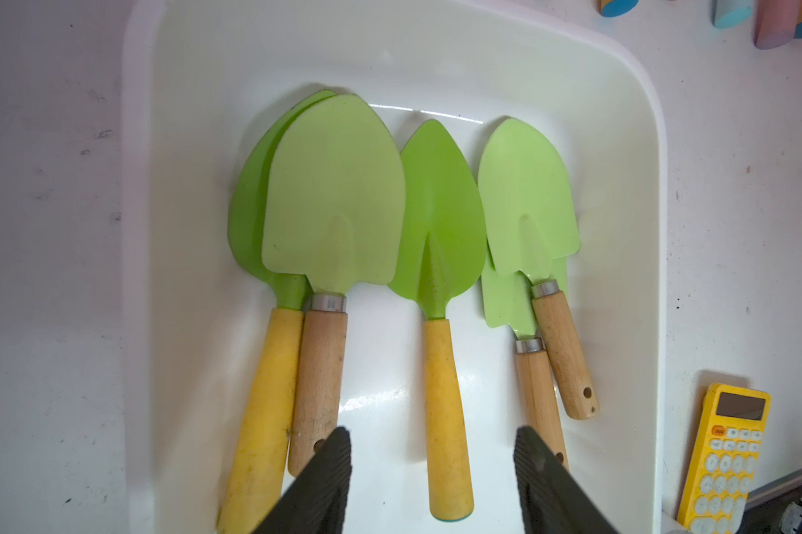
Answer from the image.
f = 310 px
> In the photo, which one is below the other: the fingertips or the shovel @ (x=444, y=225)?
the fingertips
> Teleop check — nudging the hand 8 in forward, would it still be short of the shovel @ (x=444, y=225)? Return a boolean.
false
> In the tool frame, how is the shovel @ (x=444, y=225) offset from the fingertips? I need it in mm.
right 8 mm; up 25 mm; forward 123 mm
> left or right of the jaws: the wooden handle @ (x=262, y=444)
left
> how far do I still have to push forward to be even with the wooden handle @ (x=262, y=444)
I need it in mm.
32 mm
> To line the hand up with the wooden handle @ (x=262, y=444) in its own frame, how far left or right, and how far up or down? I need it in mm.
left 78 mm; down 44 mm
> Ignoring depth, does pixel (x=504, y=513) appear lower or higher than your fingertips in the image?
lower
